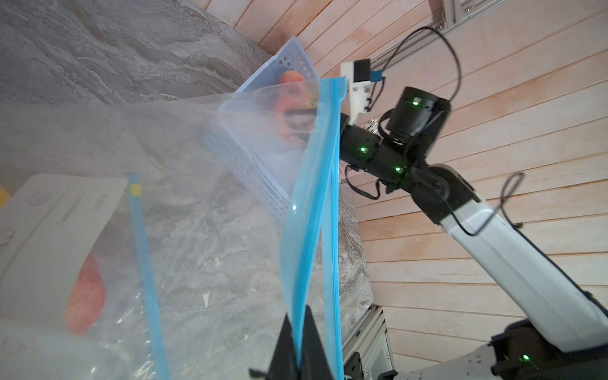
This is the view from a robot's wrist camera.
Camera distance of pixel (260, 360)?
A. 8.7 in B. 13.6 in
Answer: B.
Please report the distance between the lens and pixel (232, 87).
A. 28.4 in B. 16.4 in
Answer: B.
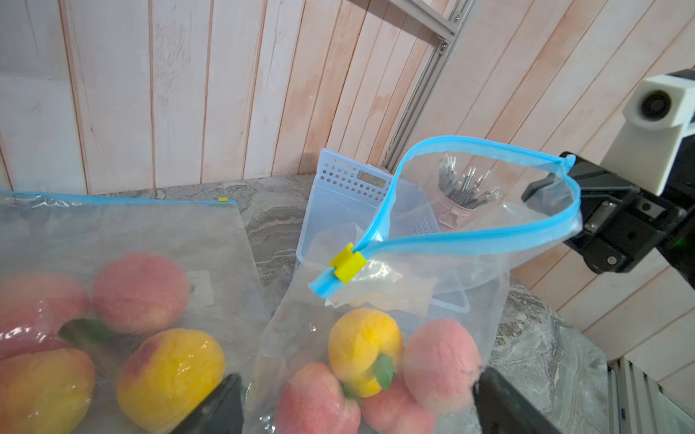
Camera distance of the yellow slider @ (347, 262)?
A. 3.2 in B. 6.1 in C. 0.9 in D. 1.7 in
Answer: B.
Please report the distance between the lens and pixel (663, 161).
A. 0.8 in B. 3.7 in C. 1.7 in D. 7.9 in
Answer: D.
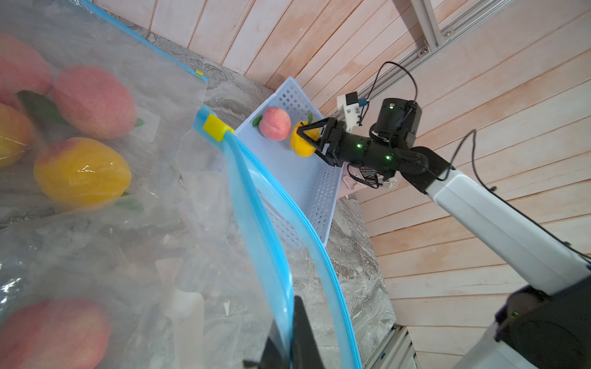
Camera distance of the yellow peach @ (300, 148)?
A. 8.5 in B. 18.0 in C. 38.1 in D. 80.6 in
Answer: B.
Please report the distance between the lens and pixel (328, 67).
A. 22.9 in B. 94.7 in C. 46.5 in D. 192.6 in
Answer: A.
